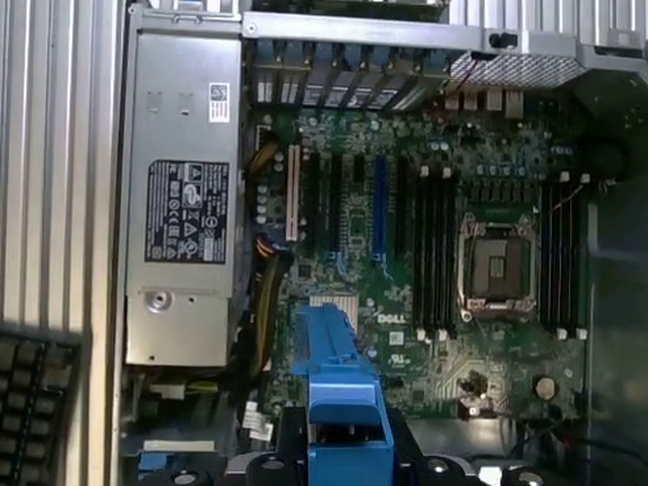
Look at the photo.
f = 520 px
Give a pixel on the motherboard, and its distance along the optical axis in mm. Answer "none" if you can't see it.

(433, 257), 492 mm

